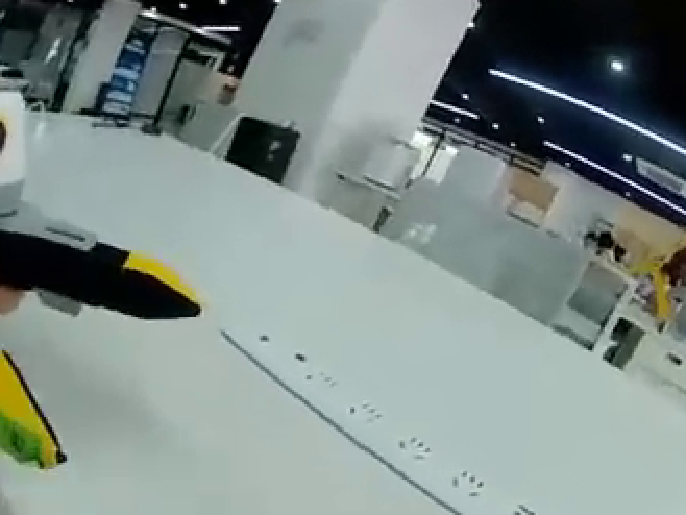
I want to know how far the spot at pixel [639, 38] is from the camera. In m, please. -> The depth of the spot at pixel [639, 38] is 2.78 metres.
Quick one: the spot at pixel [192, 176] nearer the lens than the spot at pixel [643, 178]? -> Yes.
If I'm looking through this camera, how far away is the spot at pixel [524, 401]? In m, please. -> The distance from the camera to the spot at pixel [524, 401] comes out to 0.40 metres.
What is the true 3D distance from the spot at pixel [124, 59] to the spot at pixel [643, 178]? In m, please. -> Measured point to point, the spot at pixel [124, 59] and the spot at pixel [643, 178] are 8.51 metres apart.
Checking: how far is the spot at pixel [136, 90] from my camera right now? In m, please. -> From where the picture was taken, the spot at pixel [136, 90] is about 7.63 metres away.
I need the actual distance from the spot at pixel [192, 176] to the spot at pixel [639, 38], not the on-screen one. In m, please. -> Going straight from the spot at pixel [192, 176] to the spot at pixel [639, 38] covers 3.69 metres.
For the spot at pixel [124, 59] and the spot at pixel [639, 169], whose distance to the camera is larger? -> Measured from the camera, the farther of the spot at pixel [124, 59] and the spot at pixel [639, 169] is the spot at pixel [124, 59].
